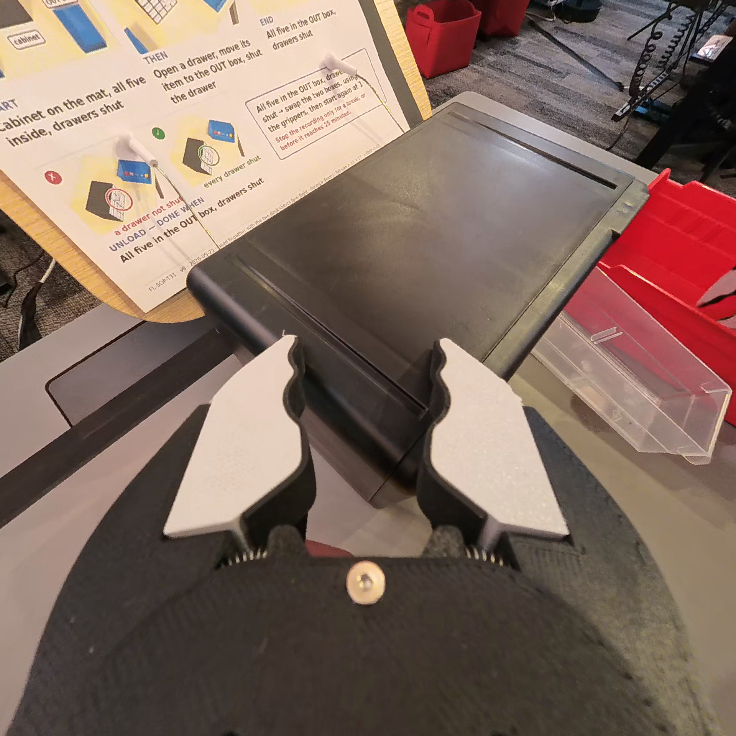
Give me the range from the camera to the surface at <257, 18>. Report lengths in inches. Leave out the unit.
8.5
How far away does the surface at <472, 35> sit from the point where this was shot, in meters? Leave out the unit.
2.091
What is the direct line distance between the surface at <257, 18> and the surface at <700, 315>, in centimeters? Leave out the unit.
45.3
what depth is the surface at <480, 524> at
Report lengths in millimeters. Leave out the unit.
63
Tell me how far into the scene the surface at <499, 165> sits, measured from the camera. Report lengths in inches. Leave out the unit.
8.3
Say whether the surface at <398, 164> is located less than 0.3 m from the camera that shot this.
Yes
